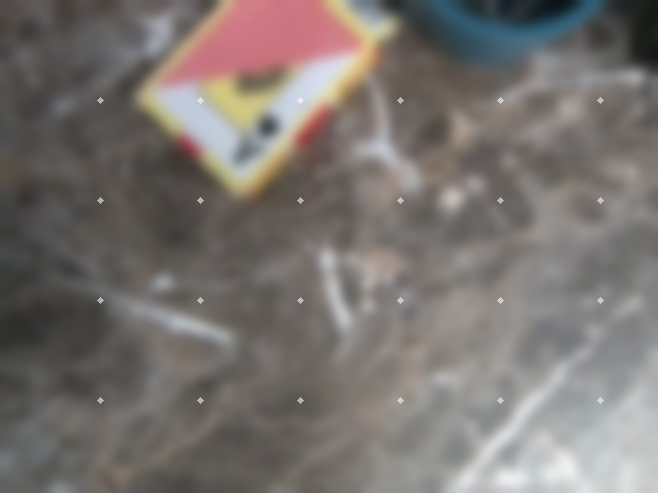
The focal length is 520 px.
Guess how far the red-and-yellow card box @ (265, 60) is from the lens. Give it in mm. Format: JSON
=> {"value_mm": 253}
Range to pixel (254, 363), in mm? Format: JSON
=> {"value_mm": 266}
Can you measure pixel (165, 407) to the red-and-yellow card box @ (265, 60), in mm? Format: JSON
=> {"value_mm": 160}
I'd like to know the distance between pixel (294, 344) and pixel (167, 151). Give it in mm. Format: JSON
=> {"value_mm": 107}
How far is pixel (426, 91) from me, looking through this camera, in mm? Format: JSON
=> {"value_mm": 259}
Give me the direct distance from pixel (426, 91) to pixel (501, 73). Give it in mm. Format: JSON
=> {"value_mm": 39}
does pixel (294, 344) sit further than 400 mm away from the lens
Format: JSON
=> {"value": false}
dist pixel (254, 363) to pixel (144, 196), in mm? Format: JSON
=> {"value_mm": 93}
